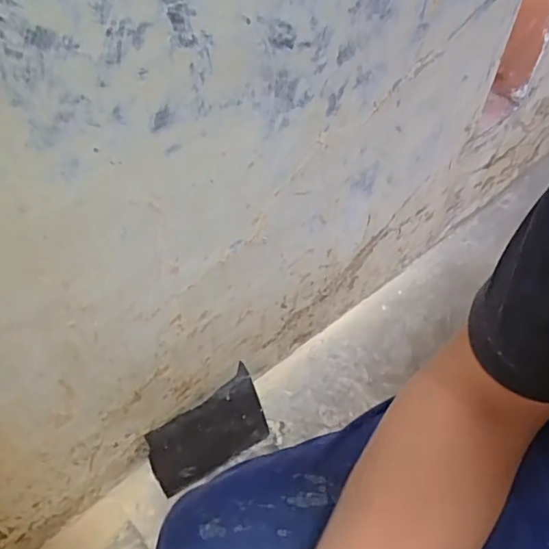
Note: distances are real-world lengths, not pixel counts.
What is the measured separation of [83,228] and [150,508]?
52.5 cm

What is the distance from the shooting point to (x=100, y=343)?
1.918 feet

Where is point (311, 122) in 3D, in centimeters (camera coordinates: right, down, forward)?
(4.1, -16.7, 60.1)

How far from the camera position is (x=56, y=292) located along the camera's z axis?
0.491 m

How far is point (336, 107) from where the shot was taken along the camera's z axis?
61.5 centimetres

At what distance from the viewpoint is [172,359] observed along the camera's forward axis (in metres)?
0.706

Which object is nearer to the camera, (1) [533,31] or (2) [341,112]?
(2) [341,112]

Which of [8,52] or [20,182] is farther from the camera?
[20,182]

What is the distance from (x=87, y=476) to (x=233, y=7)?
619 millimetres

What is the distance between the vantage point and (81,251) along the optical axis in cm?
48.1

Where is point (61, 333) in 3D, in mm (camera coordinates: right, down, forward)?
(-207, 58, 533)

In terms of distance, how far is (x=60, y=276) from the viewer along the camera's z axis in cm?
48.2

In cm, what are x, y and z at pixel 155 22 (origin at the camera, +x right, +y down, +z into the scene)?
(-8.5, -18.0, 39.1)

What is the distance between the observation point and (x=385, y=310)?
107.9 centimetres

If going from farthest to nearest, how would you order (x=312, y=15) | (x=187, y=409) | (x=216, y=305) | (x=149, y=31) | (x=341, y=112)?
(x=187, y=409) > (x=216, y=305) > (x=341, y=112) > (x=312, y=15) > (x=149, y=31)

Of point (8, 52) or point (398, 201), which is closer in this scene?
point (8, 52)

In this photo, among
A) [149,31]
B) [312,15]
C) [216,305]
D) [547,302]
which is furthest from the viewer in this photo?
[216,305]

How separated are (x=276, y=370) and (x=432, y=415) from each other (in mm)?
652

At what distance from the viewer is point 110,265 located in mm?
517

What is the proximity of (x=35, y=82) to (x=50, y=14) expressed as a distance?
0.045 m

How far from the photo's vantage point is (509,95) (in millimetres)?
1013

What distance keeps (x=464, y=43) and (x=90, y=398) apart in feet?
2.146

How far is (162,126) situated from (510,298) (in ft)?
0.997
